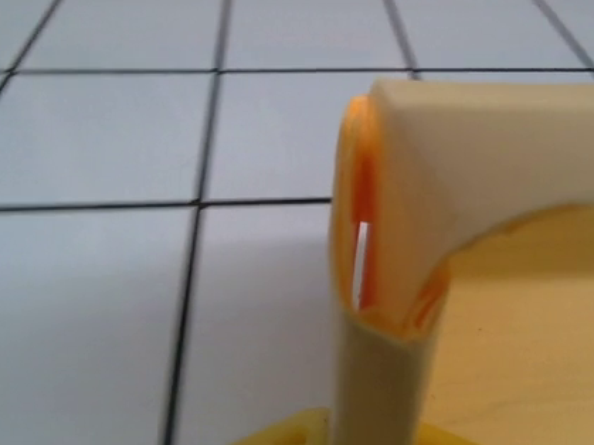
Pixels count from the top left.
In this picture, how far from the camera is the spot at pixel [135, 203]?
0.217 m
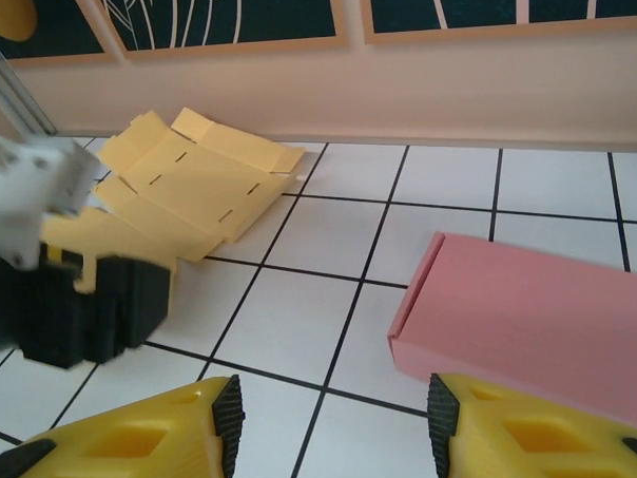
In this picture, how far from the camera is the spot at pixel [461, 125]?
0.478 m
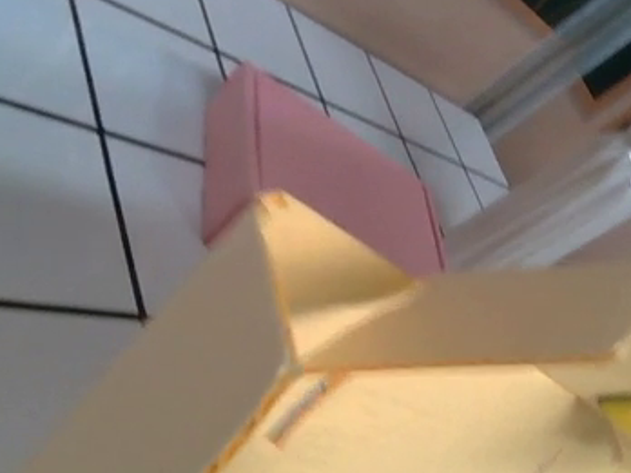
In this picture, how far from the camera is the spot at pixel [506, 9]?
0.729 m
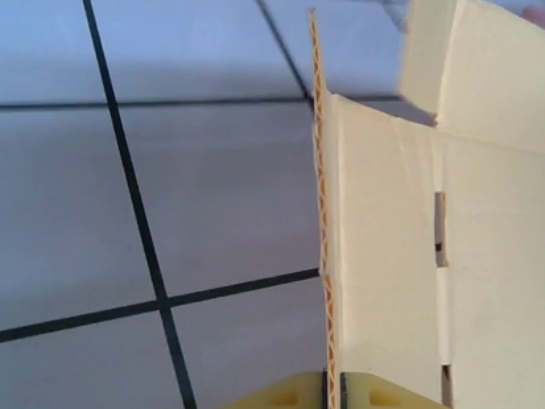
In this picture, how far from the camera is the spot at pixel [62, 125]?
0.227 m
